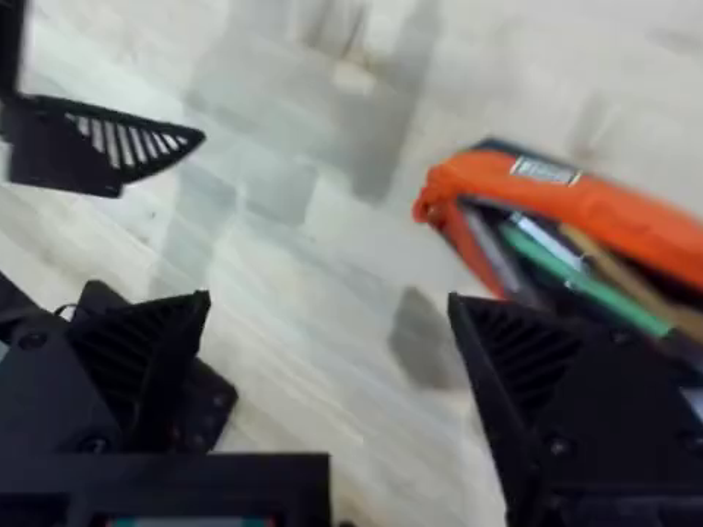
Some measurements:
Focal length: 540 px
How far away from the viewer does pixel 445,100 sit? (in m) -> The z-distance from the camera to pixel 445,100 is 0.394 meters.
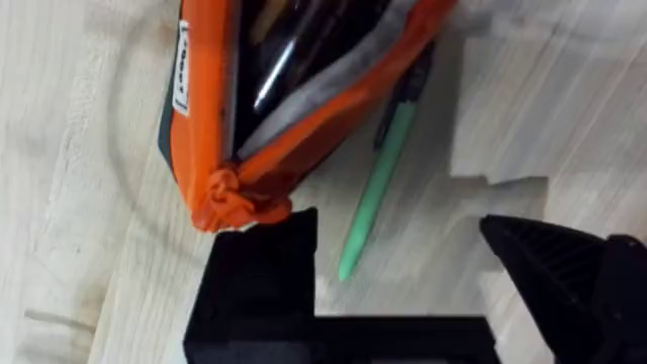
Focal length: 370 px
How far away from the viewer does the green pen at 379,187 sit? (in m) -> The z-distance from the camera to the green pen at 379,187 is 0.217 meters.
